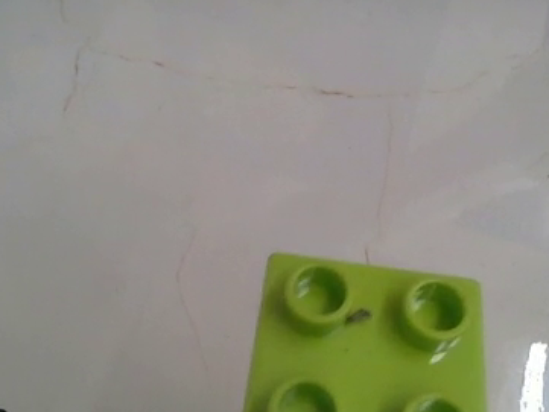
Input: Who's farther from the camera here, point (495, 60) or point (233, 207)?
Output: Point (495, 60).
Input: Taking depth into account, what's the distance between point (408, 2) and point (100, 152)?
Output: 16.5 cm.
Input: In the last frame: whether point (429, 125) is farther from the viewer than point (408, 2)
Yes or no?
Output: No.
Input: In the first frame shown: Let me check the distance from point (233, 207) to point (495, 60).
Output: 14.4 cm.
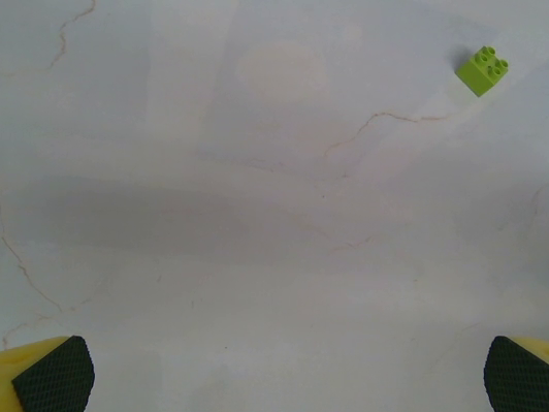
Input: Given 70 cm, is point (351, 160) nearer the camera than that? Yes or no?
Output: Yes.
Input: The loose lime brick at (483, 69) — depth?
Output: 34.6 cm.
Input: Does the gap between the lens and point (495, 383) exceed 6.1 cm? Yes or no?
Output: Yes.
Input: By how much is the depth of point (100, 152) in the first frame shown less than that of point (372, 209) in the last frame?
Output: 4.6 cm.
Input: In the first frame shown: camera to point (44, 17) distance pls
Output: 27.3 cm.
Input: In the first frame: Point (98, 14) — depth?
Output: 27.6 cm.
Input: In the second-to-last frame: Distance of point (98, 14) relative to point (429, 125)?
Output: 15.7 cm.
